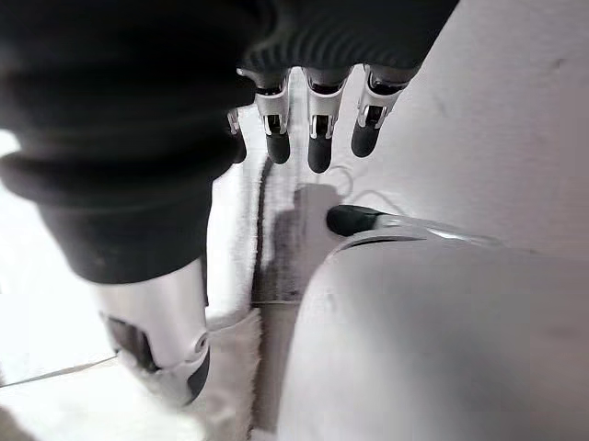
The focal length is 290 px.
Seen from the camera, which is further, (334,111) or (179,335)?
(334,111)

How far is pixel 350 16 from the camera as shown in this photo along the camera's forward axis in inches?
2.63

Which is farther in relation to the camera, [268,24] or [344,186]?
[344,186]

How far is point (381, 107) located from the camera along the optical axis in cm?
14.4

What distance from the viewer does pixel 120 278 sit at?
6.1cm

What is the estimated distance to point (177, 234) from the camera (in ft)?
0.205

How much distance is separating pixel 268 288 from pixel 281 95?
413 millimetres

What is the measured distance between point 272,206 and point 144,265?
481 millimetres

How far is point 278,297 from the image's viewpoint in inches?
20.72

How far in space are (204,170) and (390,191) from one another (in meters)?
0.551

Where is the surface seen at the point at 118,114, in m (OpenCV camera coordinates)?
(-0.027, -0.020, 0.048)

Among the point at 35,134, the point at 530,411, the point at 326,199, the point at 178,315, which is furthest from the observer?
the point at 326,199

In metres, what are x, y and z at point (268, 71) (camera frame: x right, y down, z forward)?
(-0.004, -0.046, 0.082)

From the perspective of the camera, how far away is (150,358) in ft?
0.243

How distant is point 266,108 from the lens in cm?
15.4

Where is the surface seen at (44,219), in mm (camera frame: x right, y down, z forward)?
(-44, -3, 54)

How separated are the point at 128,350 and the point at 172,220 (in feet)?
0.122

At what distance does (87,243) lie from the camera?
56 mm

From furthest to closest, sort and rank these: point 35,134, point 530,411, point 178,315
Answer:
point 530,411, point 178,315, point 35,134

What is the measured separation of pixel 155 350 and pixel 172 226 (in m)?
0.035

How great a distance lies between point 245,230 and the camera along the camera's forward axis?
43.3 centimetres

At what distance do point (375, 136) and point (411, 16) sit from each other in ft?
0.334

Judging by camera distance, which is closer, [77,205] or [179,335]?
[77,205]
